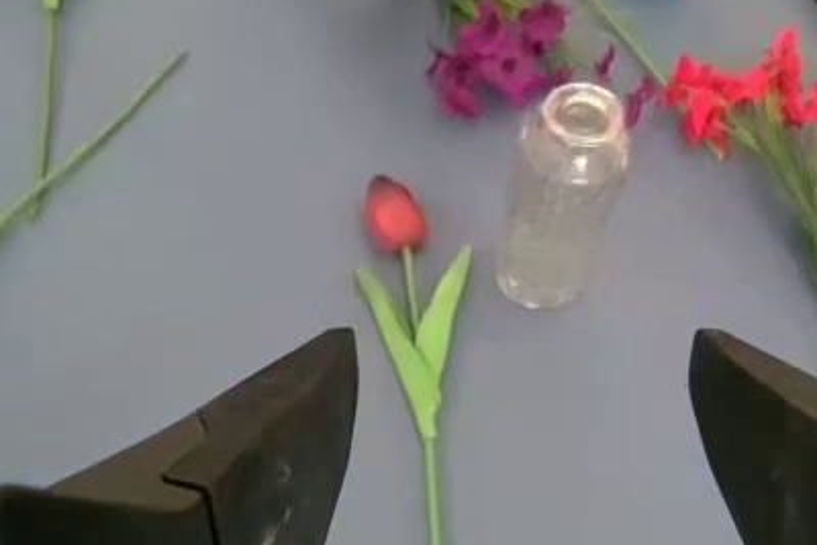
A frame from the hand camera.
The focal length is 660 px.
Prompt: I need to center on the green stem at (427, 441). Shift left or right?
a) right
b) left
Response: b)

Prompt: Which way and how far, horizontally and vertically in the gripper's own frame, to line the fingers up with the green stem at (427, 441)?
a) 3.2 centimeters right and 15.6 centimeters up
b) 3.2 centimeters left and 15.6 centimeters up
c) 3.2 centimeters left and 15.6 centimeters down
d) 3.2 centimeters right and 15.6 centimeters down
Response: c)

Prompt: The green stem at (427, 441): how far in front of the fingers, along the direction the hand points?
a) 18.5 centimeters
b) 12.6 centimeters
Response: a)

